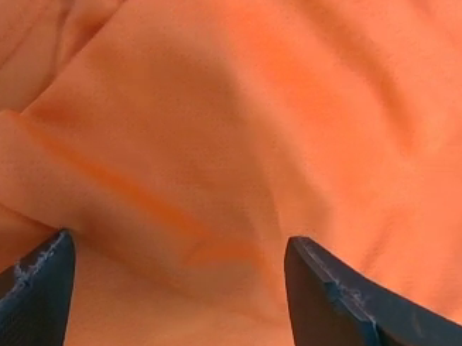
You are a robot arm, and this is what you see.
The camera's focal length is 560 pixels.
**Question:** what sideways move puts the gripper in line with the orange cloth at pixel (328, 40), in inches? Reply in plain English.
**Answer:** The side-to-side move that centers the gripper on the orange cloth at pixel (328, 40) is 1.7 inches to the right.

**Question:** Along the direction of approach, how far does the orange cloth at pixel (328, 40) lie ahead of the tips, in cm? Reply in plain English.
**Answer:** The fingertips would draw level with the orange cloth at pixel (328, 40) after a forward move of 5.6 centimetres.

